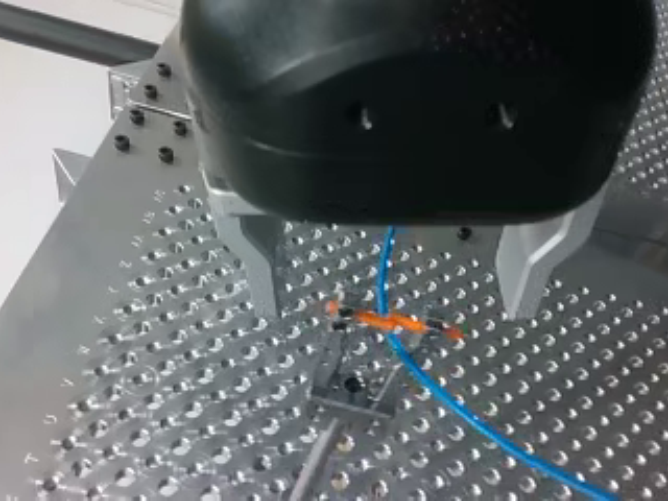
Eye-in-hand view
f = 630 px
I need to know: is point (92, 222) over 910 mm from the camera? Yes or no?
no
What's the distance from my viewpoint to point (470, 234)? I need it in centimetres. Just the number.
44.8
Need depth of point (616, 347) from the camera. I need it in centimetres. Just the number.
40.7
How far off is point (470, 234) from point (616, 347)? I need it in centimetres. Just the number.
12.1
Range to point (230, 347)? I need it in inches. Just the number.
13.8
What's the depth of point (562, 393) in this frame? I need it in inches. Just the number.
14.8
